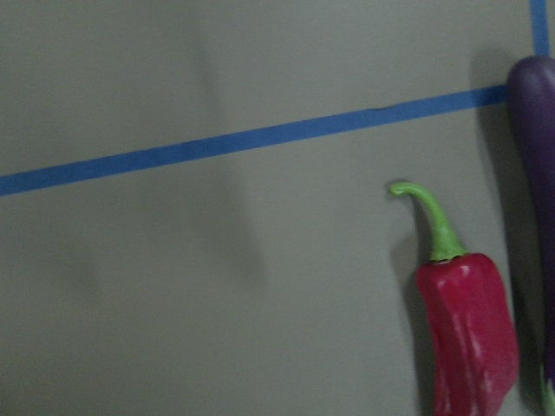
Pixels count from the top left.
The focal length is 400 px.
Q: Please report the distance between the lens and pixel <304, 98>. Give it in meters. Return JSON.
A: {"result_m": 0.217}
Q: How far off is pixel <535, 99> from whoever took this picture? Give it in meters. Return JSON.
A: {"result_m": 0.203}
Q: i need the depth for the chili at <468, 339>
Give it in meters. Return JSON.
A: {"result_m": 0.215}
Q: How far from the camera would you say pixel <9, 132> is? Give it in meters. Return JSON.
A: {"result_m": 0.204}
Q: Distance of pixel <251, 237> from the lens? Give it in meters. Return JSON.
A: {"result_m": 0.224}
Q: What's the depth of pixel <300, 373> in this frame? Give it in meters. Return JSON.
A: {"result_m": 0.238}
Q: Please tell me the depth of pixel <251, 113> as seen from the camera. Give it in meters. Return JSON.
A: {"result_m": 0.215}
